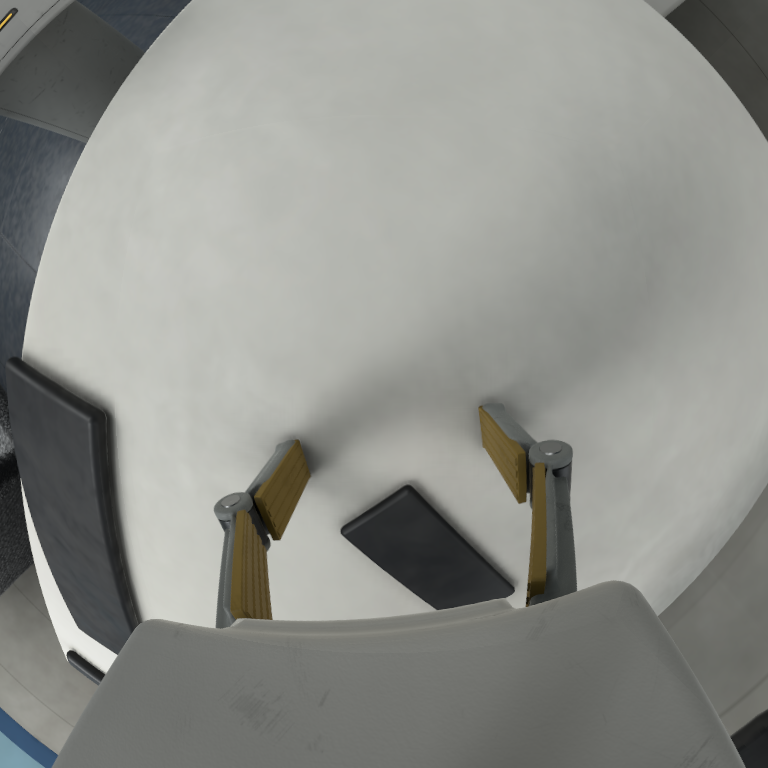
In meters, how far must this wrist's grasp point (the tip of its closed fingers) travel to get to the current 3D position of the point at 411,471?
0.025

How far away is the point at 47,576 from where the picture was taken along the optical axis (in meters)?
0.261

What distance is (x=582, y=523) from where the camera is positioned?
0.196 metres

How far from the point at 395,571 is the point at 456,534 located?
1.87 inches

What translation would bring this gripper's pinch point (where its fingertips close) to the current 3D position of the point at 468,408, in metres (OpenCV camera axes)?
(0.041, -0.023, 0.007)

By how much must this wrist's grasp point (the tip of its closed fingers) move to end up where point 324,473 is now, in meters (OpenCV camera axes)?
(-0.037, 0.015, 0.020)

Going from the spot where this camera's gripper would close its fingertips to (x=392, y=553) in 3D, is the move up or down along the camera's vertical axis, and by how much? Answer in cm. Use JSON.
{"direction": "down", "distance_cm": 6.9}

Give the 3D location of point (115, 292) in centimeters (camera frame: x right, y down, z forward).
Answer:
(-16.7, -5.7, 16.2)

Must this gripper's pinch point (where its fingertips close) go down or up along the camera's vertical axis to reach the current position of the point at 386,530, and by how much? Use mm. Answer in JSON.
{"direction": "down", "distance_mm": 50}

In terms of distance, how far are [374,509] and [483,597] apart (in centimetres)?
11.3

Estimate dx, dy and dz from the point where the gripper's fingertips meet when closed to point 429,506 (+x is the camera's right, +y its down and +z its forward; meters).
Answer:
(0.022, 0.034, 0.017)

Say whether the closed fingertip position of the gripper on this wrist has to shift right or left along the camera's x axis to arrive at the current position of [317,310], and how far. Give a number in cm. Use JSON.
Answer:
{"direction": "left", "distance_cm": 3.6}

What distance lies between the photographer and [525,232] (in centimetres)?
15.1

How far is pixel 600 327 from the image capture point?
0.162m

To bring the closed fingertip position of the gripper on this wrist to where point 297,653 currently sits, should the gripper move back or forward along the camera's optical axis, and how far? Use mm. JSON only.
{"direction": "back", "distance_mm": 129}

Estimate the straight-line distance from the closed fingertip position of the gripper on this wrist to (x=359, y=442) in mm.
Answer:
22

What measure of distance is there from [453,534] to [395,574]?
48 mm

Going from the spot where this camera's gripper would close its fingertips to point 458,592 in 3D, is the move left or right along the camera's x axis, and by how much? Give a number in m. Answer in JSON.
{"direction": "right", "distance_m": 0.048}

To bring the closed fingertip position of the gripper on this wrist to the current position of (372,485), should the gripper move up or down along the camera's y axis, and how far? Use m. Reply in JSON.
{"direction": "down", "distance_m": 0.022}

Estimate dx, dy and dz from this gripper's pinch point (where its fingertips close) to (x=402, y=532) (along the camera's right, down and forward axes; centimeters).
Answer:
(0.7, 5.2, 2.0)
